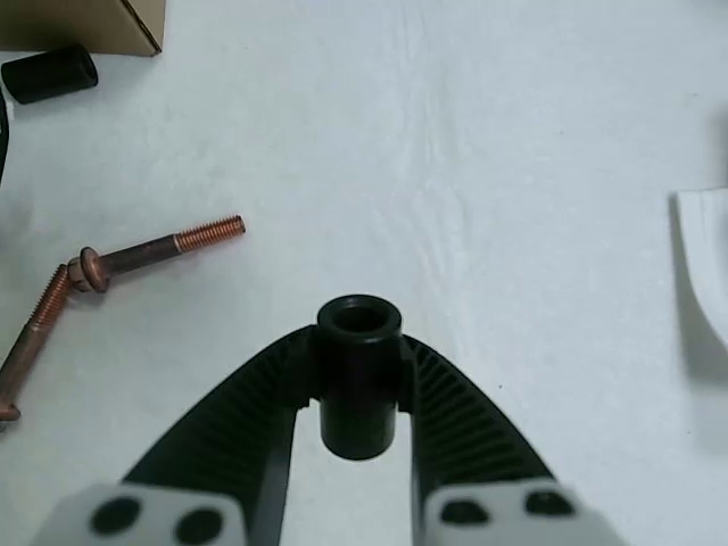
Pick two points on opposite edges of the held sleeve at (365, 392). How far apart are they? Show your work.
True span ≈ 4.3 cm
Edge pixels: (363, 294), (367, 458)
Span in pixels = √((367 − 363)² + (458 − 294)²) = 164 px
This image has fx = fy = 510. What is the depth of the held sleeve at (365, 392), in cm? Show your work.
Depth = focal length × true span ÷ span in pixels = 510 × 4.3 ÷ 164 = 13.4 cm
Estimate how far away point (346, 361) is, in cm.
12.1
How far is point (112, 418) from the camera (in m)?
0.223
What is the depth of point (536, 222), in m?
0.235
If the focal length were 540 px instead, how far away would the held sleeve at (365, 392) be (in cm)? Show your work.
Depth = focal length × true span ÷ span in pixels = 540 × 4.3 ÷ 164 = 14.2 cm
